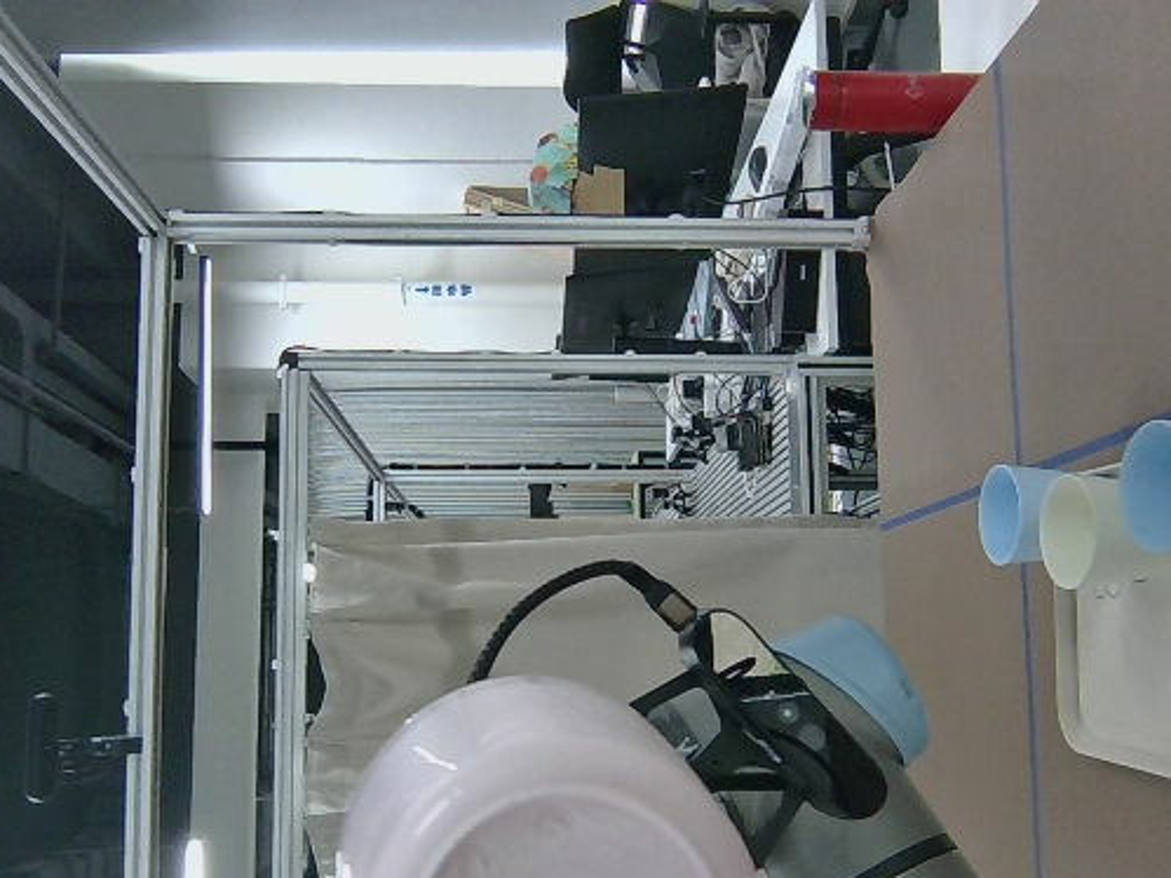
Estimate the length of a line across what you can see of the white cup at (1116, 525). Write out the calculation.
Actual size ≈ 6.7 cm
Edge pixels: (1112, 480), (1122, 582)
Size in pixels = √((1122 − 1112)² + (582 − 480)²) = 102 px
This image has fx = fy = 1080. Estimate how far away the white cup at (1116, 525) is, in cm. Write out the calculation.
Distance from the camera = focal length × actual size / size in pixels = 1080 × 6.7 / 102 = 70.9 cm
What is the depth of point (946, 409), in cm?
115.8
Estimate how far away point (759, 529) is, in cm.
192.0
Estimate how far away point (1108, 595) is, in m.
0.829
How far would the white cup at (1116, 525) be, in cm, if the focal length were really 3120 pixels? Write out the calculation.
Distance from the camera = focal length × actual size / size in pixels = 3120 × 6.7 / 102 = 204.9 cm
